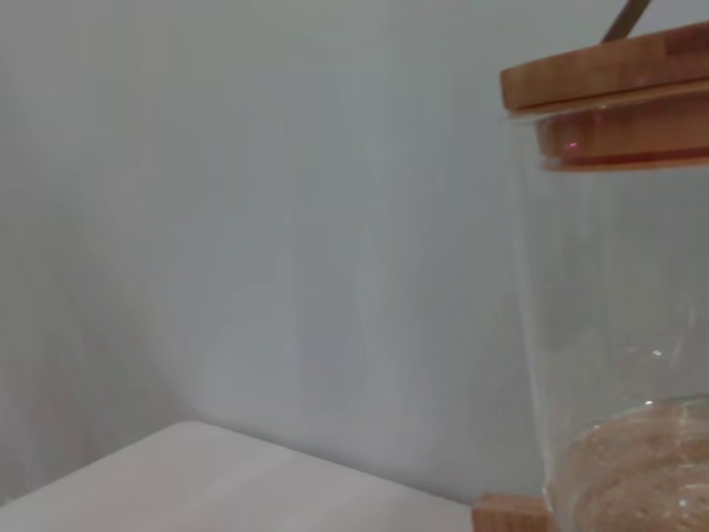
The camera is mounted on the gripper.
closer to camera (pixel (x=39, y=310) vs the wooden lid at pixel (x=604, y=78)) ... The wooden lid at pixel (x=604, y=78)
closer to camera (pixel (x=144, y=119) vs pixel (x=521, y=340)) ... Pixel (x=521, y=340)
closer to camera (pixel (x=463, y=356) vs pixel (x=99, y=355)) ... Pixel (x=463, y=356)
